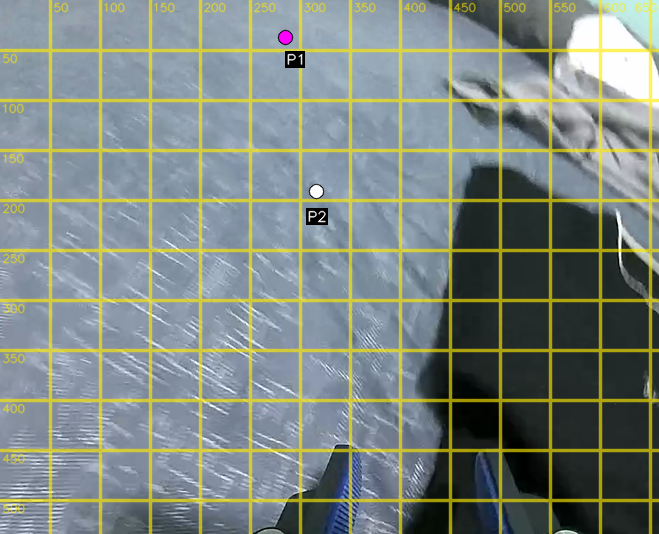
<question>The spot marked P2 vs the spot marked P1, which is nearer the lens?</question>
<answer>the spot marked P2</answer>
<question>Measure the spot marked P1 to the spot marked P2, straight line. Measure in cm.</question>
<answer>19.9 centimeters</answer>
